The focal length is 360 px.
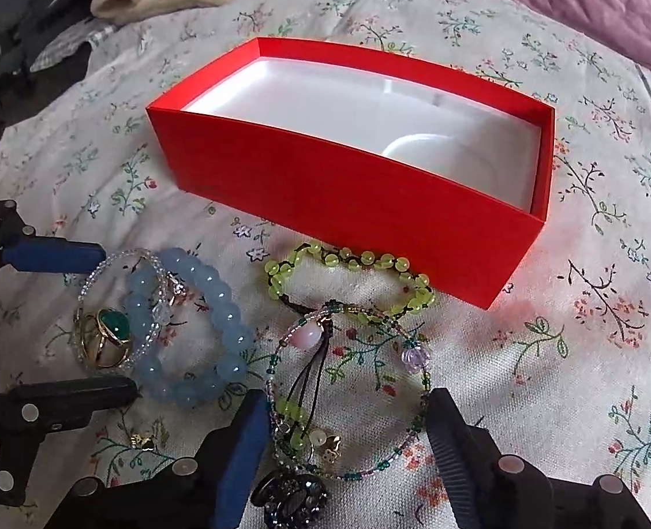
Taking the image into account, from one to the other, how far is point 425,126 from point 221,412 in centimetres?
15.4

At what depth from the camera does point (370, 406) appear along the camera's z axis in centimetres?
11.6

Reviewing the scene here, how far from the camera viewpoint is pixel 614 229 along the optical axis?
0.517 feet

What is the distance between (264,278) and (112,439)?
9.6 cm

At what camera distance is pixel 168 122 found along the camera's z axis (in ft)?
0.494

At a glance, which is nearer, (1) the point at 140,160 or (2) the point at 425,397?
(2) the point at 425,397

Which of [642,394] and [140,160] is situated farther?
[140,160]

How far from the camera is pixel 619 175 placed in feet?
0.587

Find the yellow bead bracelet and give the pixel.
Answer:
(350, 263)

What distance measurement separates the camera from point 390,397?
118mm

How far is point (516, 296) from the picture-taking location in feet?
0.458

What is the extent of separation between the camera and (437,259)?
13.2 cm

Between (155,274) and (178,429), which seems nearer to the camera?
(178,429)

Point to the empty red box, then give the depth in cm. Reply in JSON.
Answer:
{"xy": [303, 183], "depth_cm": 13.9}

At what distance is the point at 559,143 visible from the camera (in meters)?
0.195

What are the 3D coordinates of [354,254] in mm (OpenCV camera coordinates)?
(13, -4, 158)

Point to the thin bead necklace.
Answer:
(419,379)

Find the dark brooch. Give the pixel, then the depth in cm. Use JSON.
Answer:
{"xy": [292, 500], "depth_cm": 9.2}

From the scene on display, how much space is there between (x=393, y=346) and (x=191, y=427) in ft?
0.275

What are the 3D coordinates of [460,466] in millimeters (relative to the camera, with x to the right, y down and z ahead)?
(33, 49, 72)

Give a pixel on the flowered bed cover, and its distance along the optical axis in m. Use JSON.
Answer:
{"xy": [621, 379], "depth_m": 0.107}

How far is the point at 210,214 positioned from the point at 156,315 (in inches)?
2.35
